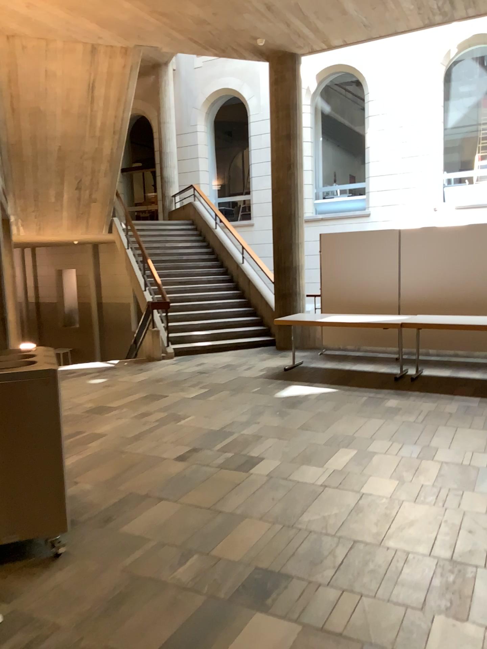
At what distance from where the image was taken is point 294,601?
7.86 feet

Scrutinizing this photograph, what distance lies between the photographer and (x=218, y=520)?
3.17 meters

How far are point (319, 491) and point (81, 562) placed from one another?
1528 mm

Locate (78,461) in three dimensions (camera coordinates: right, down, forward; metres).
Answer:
(-1.27, 1.11, 4.16)

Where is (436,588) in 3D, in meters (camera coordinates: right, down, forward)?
(0.88, 1.23, 2.45)

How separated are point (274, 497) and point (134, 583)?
3.76 feet

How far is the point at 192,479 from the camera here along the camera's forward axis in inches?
148

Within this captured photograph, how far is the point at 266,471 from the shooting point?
12.6 ft

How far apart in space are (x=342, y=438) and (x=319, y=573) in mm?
1926

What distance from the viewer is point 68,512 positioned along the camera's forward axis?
3311mm

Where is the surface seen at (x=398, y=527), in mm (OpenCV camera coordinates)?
(870, 1174, 3008)

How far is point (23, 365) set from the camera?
301 centimetres

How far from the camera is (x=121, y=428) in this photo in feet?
16.2

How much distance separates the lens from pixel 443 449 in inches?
163

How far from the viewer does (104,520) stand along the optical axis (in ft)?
10.5
